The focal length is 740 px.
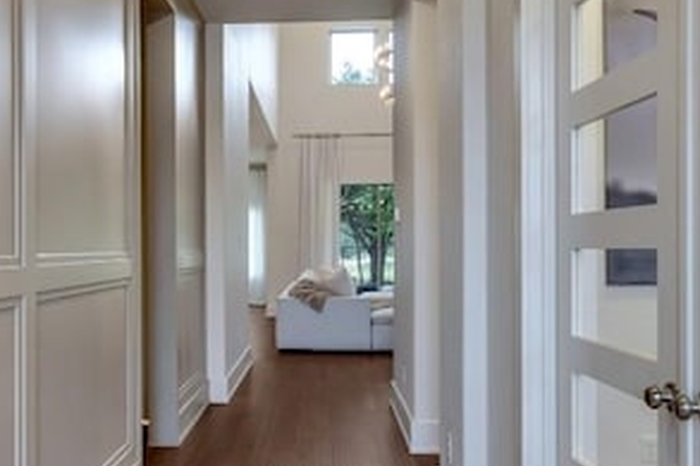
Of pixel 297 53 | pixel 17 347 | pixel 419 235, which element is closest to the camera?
pixel 17 347

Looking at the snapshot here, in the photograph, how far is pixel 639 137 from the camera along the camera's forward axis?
165 centimetres

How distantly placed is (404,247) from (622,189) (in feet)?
8.48

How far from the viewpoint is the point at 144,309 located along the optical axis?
157 inches

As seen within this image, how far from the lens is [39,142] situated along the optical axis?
2.04 metres

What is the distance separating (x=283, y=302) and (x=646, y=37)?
251 inches

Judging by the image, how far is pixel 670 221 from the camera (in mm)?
1474

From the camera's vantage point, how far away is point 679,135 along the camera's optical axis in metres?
1.43

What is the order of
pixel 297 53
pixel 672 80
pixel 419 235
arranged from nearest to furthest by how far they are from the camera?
pixel 672 80 → pixel 419 235 → pixel 297 53

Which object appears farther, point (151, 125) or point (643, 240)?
point (151, 125)

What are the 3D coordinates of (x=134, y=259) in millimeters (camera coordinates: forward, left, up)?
(3116, 944, -114)

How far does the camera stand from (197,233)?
15.3ft

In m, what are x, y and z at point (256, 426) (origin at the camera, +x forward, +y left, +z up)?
(4.44, 0.58, -1.18)

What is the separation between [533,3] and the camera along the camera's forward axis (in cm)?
207

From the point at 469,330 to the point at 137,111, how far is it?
1709 mm

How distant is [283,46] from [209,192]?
6618 mm

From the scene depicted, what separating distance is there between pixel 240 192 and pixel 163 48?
209cm

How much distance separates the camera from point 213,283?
15.9 ft

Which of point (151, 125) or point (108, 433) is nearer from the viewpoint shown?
point (108, 433)

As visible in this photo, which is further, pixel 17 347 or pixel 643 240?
pixel 17 347

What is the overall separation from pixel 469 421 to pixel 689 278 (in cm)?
128

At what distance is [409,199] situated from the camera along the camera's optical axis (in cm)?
416

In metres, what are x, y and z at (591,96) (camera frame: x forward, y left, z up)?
(1.84, -0.56, 0.32)
